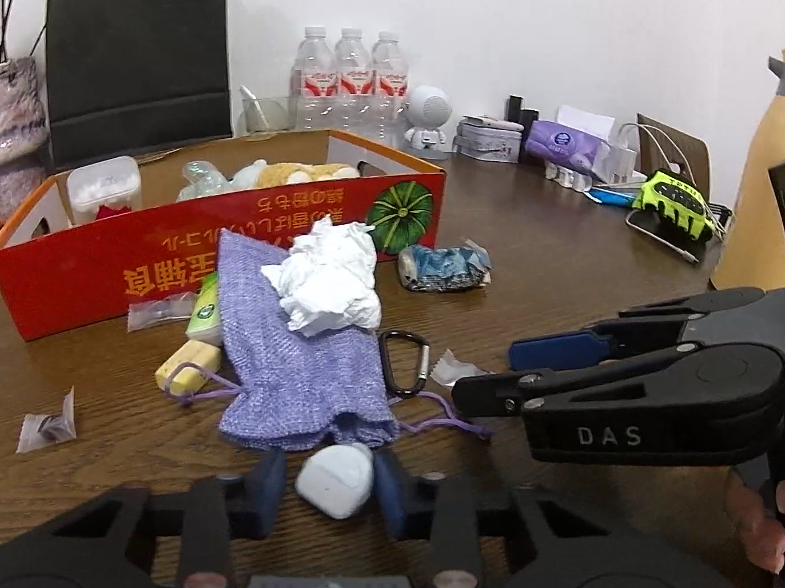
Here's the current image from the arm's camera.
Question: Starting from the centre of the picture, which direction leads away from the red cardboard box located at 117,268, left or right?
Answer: Right.

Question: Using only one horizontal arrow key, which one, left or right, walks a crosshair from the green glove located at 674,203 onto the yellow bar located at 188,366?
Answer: Left.

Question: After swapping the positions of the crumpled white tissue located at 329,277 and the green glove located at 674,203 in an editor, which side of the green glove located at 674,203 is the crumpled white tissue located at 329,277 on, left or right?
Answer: Right.

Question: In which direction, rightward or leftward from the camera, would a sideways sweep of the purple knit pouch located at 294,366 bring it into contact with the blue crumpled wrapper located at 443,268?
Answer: Rightward.

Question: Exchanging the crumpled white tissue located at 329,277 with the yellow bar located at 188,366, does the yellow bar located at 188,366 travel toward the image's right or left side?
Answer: Right.

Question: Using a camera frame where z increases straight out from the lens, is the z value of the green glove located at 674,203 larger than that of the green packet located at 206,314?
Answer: Yes.

